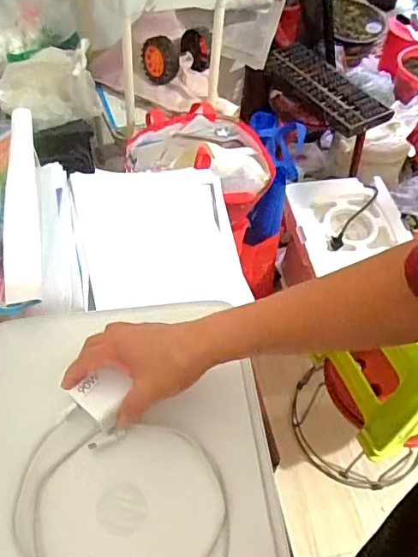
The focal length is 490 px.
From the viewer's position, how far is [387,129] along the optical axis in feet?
5.63

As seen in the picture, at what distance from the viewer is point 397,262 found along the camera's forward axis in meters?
0.37

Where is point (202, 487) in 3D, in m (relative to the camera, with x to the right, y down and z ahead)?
(-0.006, 0.181, 0.418)

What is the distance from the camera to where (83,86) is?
0.92m

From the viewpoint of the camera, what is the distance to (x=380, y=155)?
5.629ft

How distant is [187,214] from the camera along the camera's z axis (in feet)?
2.67

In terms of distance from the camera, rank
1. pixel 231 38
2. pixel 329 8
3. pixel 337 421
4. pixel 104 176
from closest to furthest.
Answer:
1. pixel 104 176
2. pixel 337 421
3. pixel 231 38
4. pixel 329 8

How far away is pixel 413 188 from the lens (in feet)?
5.70

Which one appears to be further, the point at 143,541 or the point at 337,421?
the point at 337,421

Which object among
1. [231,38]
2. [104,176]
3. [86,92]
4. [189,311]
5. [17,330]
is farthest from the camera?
[231,38]

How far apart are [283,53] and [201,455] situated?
4.679ft

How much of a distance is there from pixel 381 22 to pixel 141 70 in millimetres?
1813

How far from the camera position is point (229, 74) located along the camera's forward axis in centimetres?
166.8

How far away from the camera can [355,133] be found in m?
1.37

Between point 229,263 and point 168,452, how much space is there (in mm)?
388

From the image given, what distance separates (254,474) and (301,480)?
935mm

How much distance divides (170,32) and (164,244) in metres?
0.68

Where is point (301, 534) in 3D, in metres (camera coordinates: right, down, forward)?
(0.226, 0.628, 1.184)

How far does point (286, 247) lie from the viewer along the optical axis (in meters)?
1.69

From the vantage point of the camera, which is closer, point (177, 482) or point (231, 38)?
point (177, 482)

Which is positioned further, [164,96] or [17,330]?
[164,96]

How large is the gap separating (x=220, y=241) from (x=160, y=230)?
0.340 ft

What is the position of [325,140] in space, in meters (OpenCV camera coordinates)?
(0.437, -0.518, 1.851)
